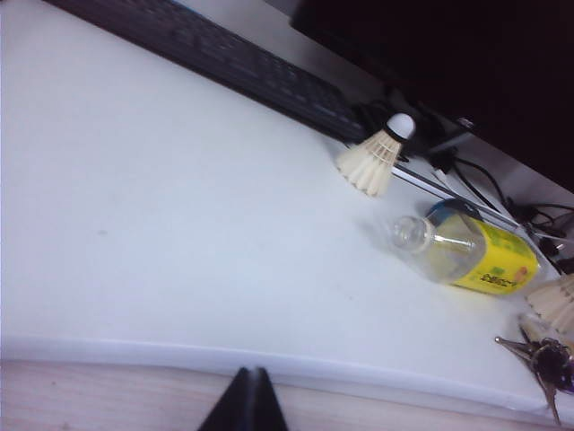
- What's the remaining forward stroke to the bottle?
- About 23.0 centimetres
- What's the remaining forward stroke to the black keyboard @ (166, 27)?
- About 37.3 centimetres
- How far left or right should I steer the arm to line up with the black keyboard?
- 11.9 centimetres to the left
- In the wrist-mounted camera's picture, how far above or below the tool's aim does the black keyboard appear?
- 4.7 centimetres up
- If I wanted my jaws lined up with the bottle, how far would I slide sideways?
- 15.2 centimetres to the right
